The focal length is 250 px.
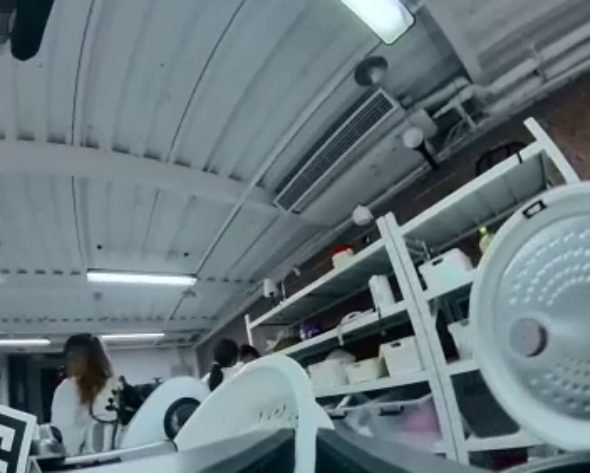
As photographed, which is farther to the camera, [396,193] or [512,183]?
[396,193]

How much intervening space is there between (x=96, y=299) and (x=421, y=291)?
13.882 feet

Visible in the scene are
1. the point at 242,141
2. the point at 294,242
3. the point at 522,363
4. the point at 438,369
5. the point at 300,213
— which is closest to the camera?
the point at 522,363

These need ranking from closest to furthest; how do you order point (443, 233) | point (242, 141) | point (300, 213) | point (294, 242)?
1. point (443, 233)
2. point (242, 141)
3. point (300, 213)
4. point (294, 242)

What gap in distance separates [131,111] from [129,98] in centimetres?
9.5

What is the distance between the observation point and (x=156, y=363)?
4643 mm

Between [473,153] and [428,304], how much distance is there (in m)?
1.31

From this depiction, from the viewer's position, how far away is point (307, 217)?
2336mm

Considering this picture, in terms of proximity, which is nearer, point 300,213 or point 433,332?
point 433,332

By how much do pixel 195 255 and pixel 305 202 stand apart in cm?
161.1

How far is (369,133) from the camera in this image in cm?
166.7

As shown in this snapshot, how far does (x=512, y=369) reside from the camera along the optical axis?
0.671 feet

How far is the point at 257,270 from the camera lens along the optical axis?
374.4 cm

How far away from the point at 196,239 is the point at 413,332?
2368 millimetres

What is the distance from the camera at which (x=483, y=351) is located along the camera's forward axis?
0.775 ft

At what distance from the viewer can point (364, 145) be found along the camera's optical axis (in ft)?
5.95

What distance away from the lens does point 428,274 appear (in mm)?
1250

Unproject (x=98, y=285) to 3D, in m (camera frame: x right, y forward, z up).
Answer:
(-2.680, 2.931, -0.518)

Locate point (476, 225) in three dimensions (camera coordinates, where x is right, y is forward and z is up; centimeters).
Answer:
(121.9, 152.2, 13.4)

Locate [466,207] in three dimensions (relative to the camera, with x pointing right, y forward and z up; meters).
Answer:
(0.941, 1.274, 0.207)

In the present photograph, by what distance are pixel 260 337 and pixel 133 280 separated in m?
1.51

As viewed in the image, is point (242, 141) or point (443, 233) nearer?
point (443, 233)

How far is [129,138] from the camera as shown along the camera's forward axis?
1.61m
